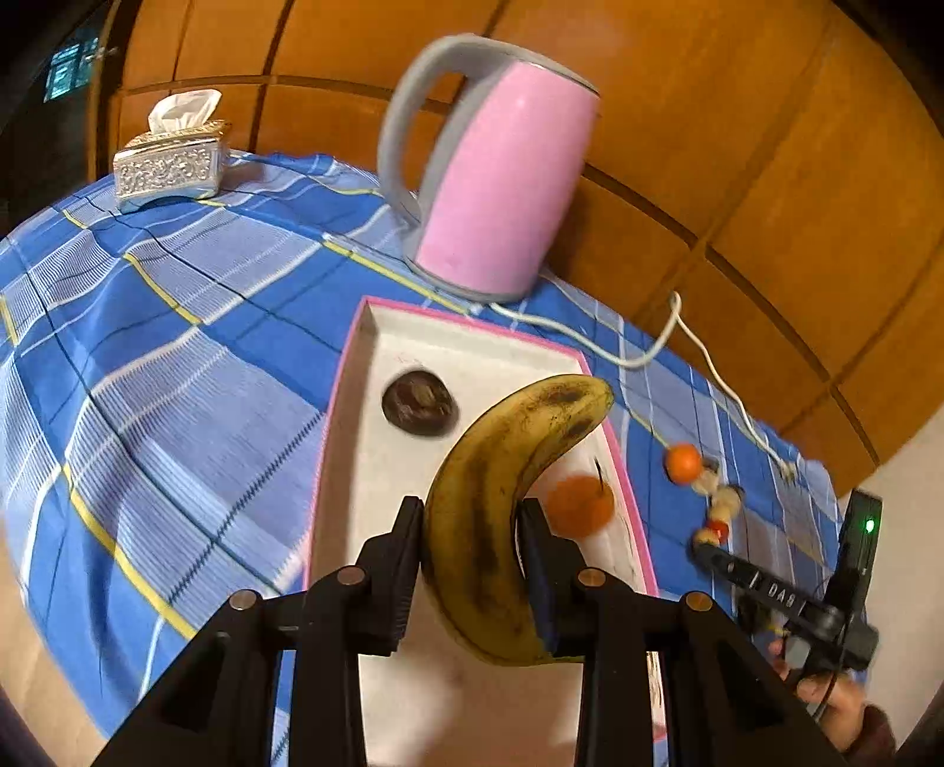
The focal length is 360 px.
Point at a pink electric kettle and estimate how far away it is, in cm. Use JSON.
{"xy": [506, 161], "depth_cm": 23.8}
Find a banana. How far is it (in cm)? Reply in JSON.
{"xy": [473, 579], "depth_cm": 9.1}
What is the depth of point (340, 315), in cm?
27.0
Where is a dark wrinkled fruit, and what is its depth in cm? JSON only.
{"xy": [418, 403], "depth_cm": 21.0}
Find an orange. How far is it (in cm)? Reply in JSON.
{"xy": [582, 504], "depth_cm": 19.7}
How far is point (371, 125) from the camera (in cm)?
41.4
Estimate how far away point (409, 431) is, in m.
0.212
